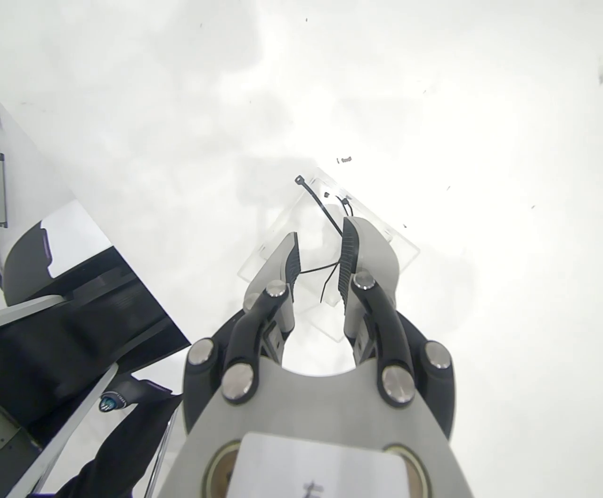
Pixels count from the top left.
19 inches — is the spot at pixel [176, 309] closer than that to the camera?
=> yes
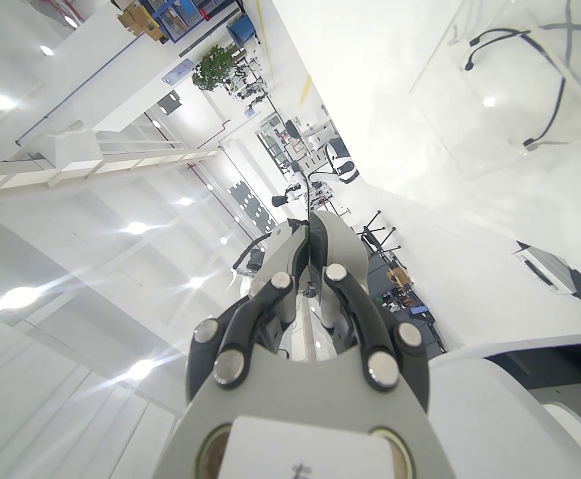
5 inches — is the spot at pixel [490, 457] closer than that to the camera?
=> no
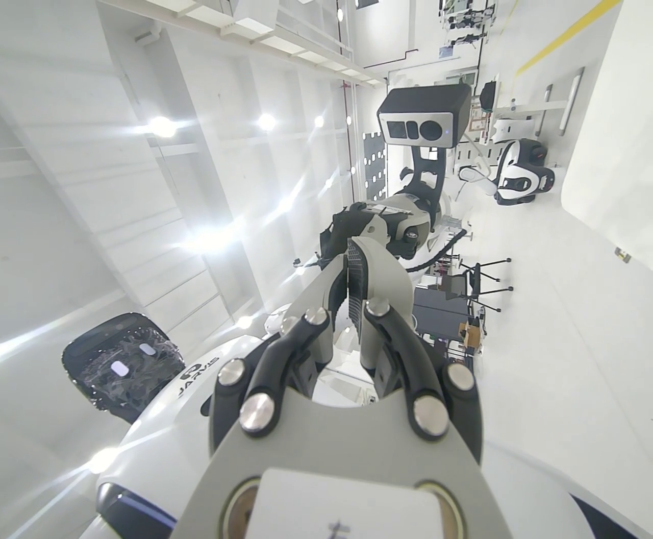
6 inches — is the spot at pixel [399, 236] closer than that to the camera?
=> no
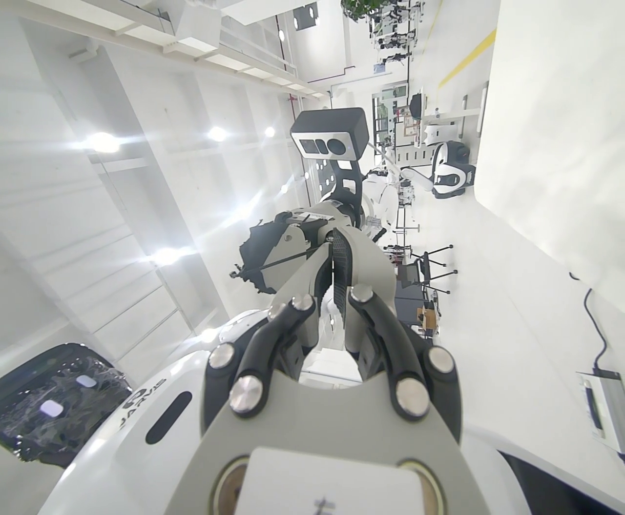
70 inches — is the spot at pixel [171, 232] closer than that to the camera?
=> no
